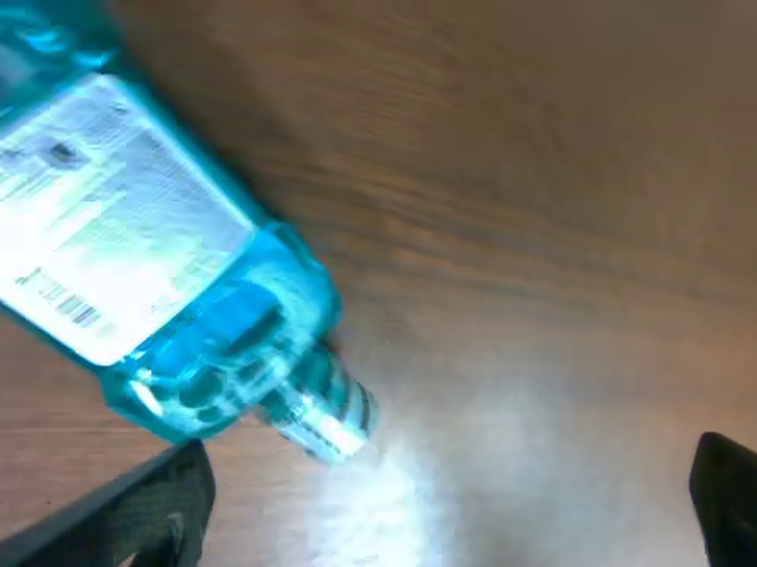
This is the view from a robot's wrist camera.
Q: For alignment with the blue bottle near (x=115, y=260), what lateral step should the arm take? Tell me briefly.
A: Maybe 9.0 cm to the left.
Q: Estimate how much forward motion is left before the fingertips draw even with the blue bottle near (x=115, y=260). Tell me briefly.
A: Around 5.3 cm to go.
